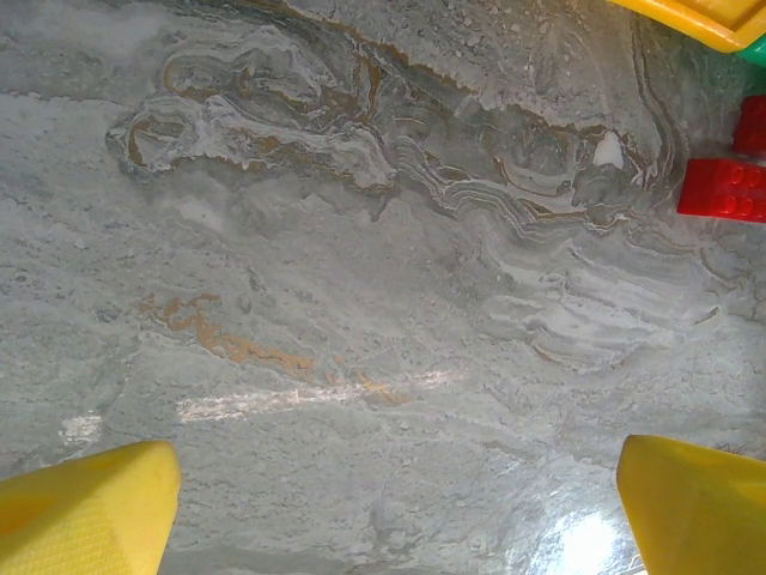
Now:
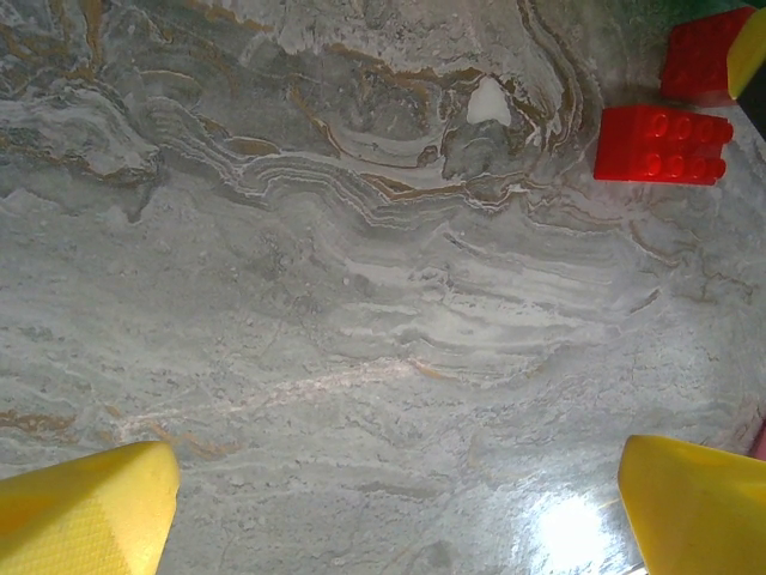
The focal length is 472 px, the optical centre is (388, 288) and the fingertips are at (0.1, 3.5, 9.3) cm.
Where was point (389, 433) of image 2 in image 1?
[510, 401]
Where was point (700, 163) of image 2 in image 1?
[763, 206]
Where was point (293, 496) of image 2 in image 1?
[439, 443]
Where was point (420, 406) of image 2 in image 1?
[534, 382]
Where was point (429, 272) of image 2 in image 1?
[553, 276]
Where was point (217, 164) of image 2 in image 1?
[430, 185]
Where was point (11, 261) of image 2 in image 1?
[299, 243]
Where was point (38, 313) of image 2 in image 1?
[307, 281]
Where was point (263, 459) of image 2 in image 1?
[424, 410]
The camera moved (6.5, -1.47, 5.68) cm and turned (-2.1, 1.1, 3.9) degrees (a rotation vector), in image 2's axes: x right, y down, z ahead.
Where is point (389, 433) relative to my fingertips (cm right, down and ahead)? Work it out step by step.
In image 1: (510, 401)
Lens distortion: small
Without the rotation = (510, 401) rotated by (2.1, -1.1, -3.9) degrees = (506, 374)
Disparity in x = 506 - 389 = 117 px
Pixels from centre = 506 - 388 = 118 px
Depth = (focal length * move right - pixels from centre * move ahead) / disparity = (472 * 6.5 - 118 * 5.68) / 117 = (3068 - 670.24) / 117 = 2397.76 / 117 = 20.5 cm
Right of the camera = (x - centre x) * depth / focal length = (389 - 388) * 20.5 / 472 = 0.0 cm
Down from the camera = (y - centre y) * depth / focal length = (433 - 288) * 20.5 / 472 = 6.3 cm
From the fingertips = (right, down, depth) - fingertips = (0.0, 6.3, 20.5) - (0.1, 3.5, 9.3) = (-0.1, 2.8, 11.2) cm
Between the fingers? no
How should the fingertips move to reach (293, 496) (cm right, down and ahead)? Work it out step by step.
In image 1: (439, 443)
Lens distortion: small
Without the rotation = (439, 443) rotated by (2.1, -1.1, -3.9) degrees = (439, 420)
Disparity in x = 439 - 293 = 146 px
Pixels from centre = 439 - 388 = 51 px
Depth = (focal length * move right - pixels from centre * move ahead) / disparity = (472 * 6.5 - 51 * 5.68) / 146 = (3068 - 289.68) / 146 = 2778.32 / 146 = 19.0 cm
Right of the camera = (x - centre x) * depth / focal length = (293 - 388) * 19.0 / 472 = -3.8 cm
Down from the camera = (y - centre y) * depth / focal length = (496 - 288) * 19.0 / 472 = 8.4 cm
From the fingertips = (right, down, depth) - fingertips = (-3.8, 8.4, 19.0) - (0.1, 3.5, 9.3) = (-3.9, 4.9, 9.7) cm
Between the fingers? no
